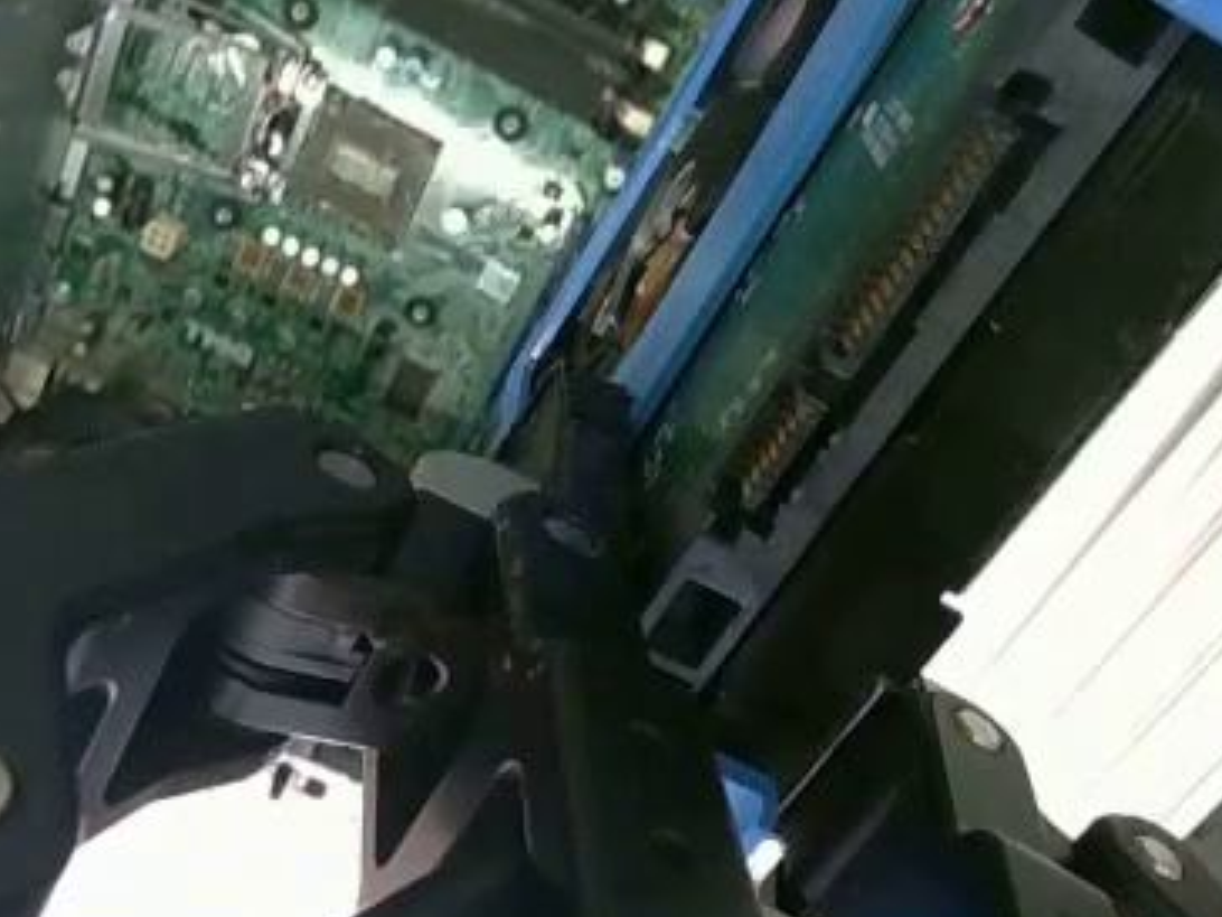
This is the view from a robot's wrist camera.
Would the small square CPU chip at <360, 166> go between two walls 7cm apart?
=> yes
